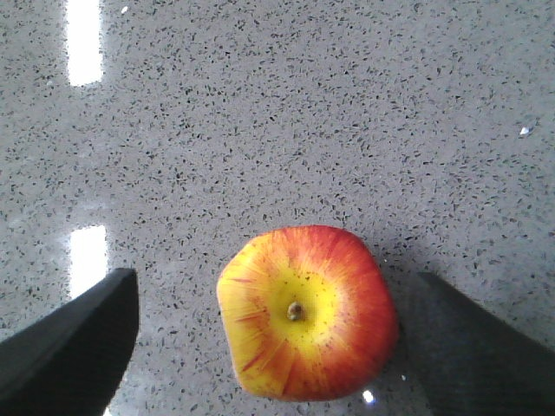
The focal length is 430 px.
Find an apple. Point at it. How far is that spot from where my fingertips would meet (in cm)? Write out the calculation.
Where the fingertips would meet: pixel (276, 302), depth ≈ 12.0 cm
Apple: pixel (309, 316), depth ≈ 15.2 cm
Ahead = object depth − fingertip depth = 15.2 − 12.0 = 3.2 cm
Right of the fingertips ≈ 1.2 cm
Down from the fingertips ≈ 1.3 cm
Straight-line distance = √(ahead² + right² + down²) = √(3.2² + 1.2² + 1.3²) = 3.7 cm
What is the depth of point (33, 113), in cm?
26.5
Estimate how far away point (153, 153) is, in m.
0.247
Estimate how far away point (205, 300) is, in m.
0.218
